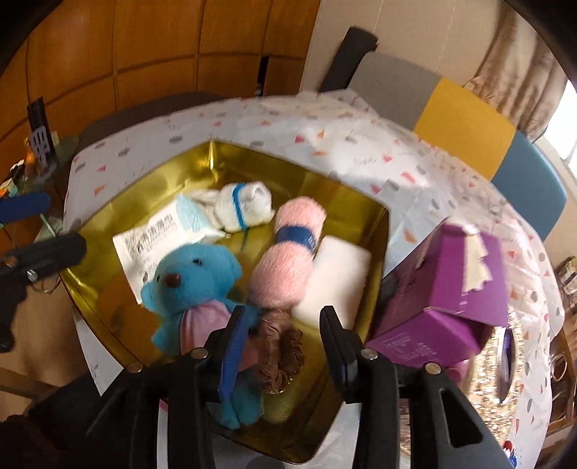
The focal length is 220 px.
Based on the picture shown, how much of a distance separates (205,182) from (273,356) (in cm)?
26.3

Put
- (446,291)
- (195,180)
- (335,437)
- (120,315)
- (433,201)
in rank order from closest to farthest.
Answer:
1. (446,291)
2. (335,437)
3. (120,315)
4. (195,180)
5. (433,201)

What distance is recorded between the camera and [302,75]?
1.152 metres

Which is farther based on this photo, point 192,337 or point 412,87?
point 412,87

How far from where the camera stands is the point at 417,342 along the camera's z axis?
0.380 ft

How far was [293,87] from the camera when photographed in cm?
119.4

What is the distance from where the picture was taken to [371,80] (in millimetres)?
722

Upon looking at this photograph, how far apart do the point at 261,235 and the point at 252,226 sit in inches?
0.68

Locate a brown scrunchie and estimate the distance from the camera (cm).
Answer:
(280, 346), 16.1 cm

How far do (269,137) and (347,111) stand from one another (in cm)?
44.1

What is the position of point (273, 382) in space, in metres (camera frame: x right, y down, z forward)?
(-0.007, 0.095, 0.142)

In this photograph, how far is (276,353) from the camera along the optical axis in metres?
0.157

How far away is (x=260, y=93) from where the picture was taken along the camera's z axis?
108.5 cm

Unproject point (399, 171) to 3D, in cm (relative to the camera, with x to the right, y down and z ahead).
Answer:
(26.2, -18.2, 42.9)

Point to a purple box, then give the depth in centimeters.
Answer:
[443, 299], 9.5 centimeters

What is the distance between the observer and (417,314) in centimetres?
10.4

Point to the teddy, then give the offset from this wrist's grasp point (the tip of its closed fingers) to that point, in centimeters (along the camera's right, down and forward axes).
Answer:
[191,277], offset (-6.4, -1.9, 1.3)

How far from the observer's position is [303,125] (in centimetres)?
46.6

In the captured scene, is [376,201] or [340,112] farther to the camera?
[340,112]

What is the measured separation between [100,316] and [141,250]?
85 millimetres
